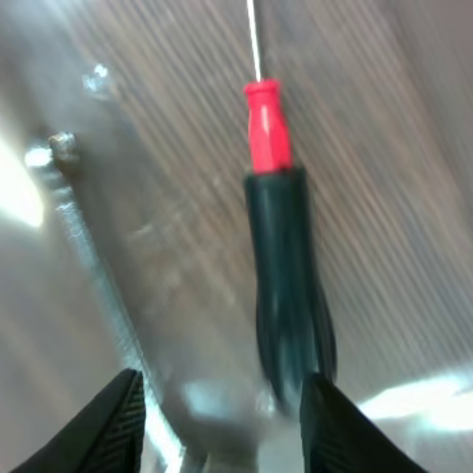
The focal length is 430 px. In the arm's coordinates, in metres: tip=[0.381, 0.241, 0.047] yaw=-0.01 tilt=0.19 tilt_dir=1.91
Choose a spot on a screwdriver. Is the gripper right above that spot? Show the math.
Screwdriver: pixel (296, 337)
Spot straight below the gripper: (233, 301)
Error right in the image ≈ 0.020 m
Error up in the image ≈ -0.003 m
Image right, in the arm's axes = (cos(yaw), sin(yaw)) = (cos(-0.01), sin(-0.01)) = (1.000, -0.010)
Image up, in the arm's axes = (-sin(yaw), cos(yaw)) = (0.010, 1.000)
Move = error right × image right + error up × image up = 0.020 × (1.000, -0.010) + (-0.003) × (0.010, 1.000) = (0.020, -0.003) m
New position = tip + move = (0.381, 0.241) + (0.020, -0.003) = (0.401, 0.238) m
Length of the move = √(0.020² + (-0.003)²) = 0.02022 m
Lined up (within 0.02 m)? 0.02022 ≥ 0.02, so no
